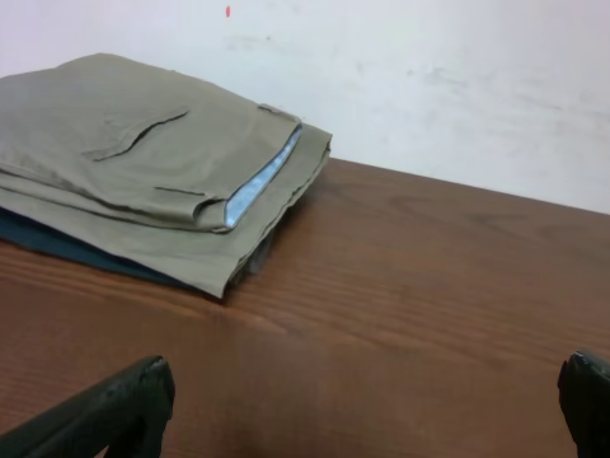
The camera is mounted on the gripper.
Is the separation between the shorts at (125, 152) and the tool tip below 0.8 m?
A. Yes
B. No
A. Yes
